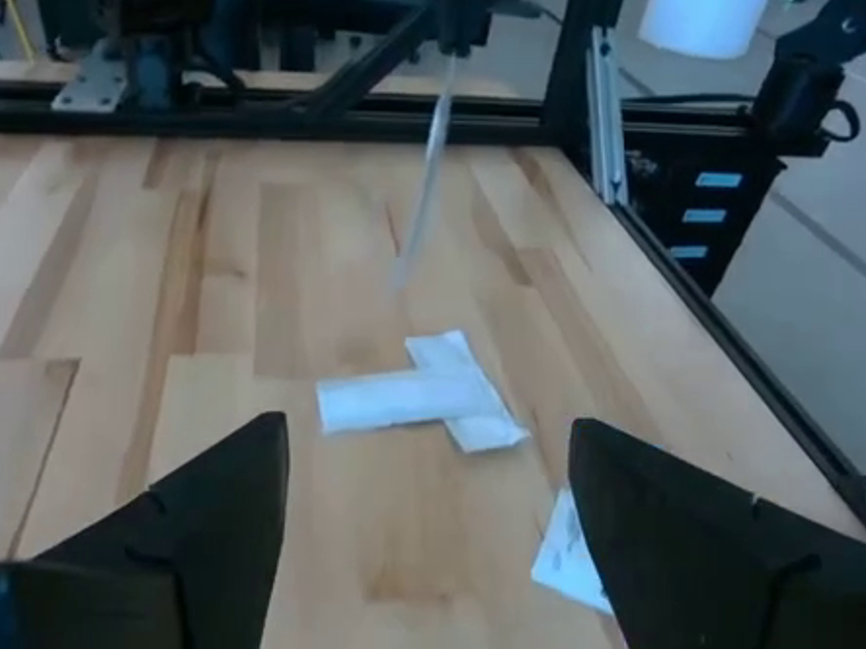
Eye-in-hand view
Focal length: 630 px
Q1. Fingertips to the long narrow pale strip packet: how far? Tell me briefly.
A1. The long narrow pale strip packet is located 29.5 cm from the end effector's fingertips.

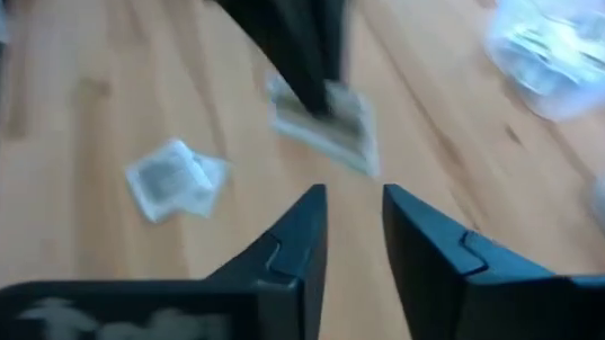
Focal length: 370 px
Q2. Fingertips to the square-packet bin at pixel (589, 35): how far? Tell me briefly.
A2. The square-packet bin at pixel (589, 35) is located 43.0 cm from the end effector's fingertips.

